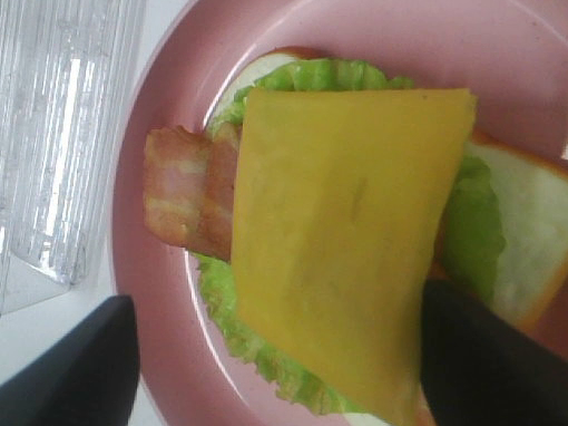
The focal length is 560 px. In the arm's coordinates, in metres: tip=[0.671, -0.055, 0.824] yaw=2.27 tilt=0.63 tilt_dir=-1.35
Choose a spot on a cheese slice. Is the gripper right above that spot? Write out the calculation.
Cheese slice: pixel (348, 173)
Where the gripper would land: (300, 309)
Gap right in the picture ≈ 0.010 m
Gap up in the picture ≈ 0.032 m
Picture right, in the arm's axes = (cos(yaw), sin(yaw)) = (cos(2.27), sin(2.27)) = (-0.644, 0.765)
Picture up, in the arm's axes = (-sin(yaw), cos(yaw)) = (-0.765, -0.644)
Move = gap right × picture right + gap up × picture up = 0.010 × (-0.644, 0.765) + 0.032 × (-0.765, -0.644) = (-0.031, -0.013) m
New position = tip + move = (0.671, -0.055) + (-0.031, -0.013) = (0.640, -0.068) m
Distance to move = √((-0.031)² + (-0.013)²) = 0.034 m
Lined up (within 0.02 m)? 0.034 ≥ 0.02, so no
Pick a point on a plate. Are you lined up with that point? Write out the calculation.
Plate: pixel (510, 19)
Where the gripper would land: (300, 309)
Gap right in the picture ≈ 0.034 m
Gap up in the picture ≈ 0.075 m
Picture right, in the arm's axes = (cos(yaw), sin(yaw)) = (cos(2.27), sin(2.27)) = (-0.644, 0.765)
Picture up, in the arm's axes = (-sin(yaw), cos(yaw)) = (-0.765, -0.644)
Move = gap right × picture right + gap up × picture up = 0.034 × (-0.644, 0.765) + 0.075 × (-0.765, -0.644) = (-0.079, -0.022) m
New position = tip + move = (0.671, -0.055) + (-0.079, -0.022) = (0.592, -0.077) m
Distance to move = √((-0.079)² + (-0.022)²) = 0.082 m
Lined up (within 0.02 m)? 0.082 ≥ 0.02, so no
